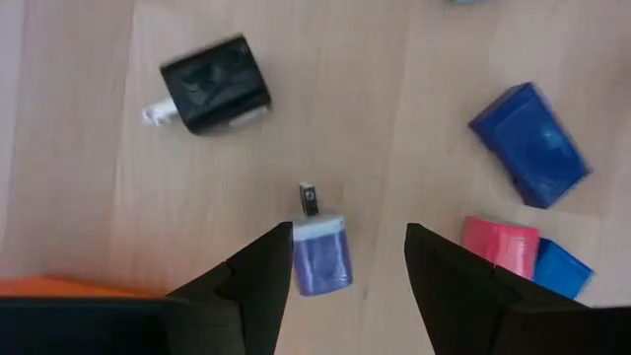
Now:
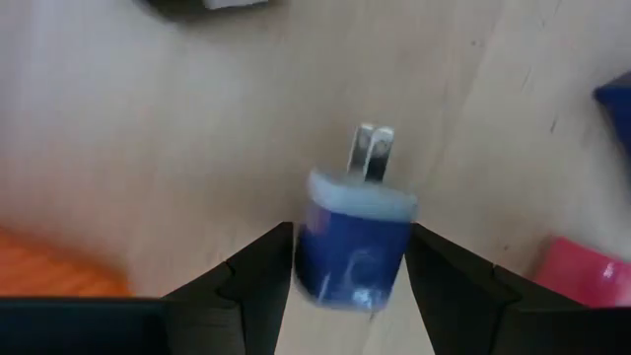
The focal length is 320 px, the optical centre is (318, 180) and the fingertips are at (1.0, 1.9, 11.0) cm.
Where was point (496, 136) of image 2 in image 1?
[415, 162]
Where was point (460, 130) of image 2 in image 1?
[392, 164]
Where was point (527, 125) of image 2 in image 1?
[433, 151]
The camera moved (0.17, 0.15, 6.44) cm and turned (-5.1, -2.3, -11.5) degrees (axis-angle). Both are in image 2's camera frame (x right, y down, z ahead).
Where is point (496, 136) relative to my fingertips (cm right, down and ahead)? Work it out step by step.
Same point in image 1: (415, 162)
Lens distortion: small
Without the rotation = (415, 162) rotated by (5.1, 2.3, 11.5) degrees = (434, 154)
Shift in x = 434 - 496 = -62 px
Pixels from centre = 434 - 318 = 116 px
Depth = (focal length * move right - pixels from centre * move ahead) / shift = (320 * 0.17 - 116 * 6.44) / (-62) = (54.4 - 747.04) / (-62) = -692.64 / (-62) = 11.2 cm
Right of the camera = (x - centre x) * depth / focal length = (496 - 318) * 11.2 / 320 = 6.2 cm
Down from the camera = (y - centre y) * depth / focal length = (136 - 180) * 11.2 / 320 = -1.5 cm
From the fingertips = (right, down, depth) - fingertips = (6.2, -1.5, 11.2) - (1.0, 1.9, 11.0) = (5.2, -3.4, 0.2) cm
Would closing now pinch that exact spot? no
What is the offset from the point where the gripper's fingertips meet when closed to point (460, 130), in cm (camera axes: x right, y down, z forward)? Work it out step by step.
Same point in image 1: (392, 164)
Lens distortion: small
Without the rotation = (392, 164) rotated by (5.1, 2.3, 11.5) degrees = (411, 152)
Shift in x = 411 - 460 = -49 px
Pixels from centre = 411 - 318 = 93 px
Depth = (focal length * move right - pixels from centre * move ahead) / shift = (320 * 0.17 - 93 * 6.44) / (-49) = (54.4 - 598.92) / (-49) = -544.52 / (-49) = 11.1 cm
Right of the camera = (x - centre x) * depth / focal length = (460 - 318) * 11.1 / 320 = 4.9 cm
Down from the camera = (y - centre y) * depth / focal length = (130 - 180) * 11.1 / 320 = -1.7 cm
From the fingertips = (right, down, depth) - fingertips = (4.9, -1.7, 11.1) - (1.0, 1.9, 11.0) = (3.9, -3.6, 0.1) cm
Would closing now pinch that exact spot? no
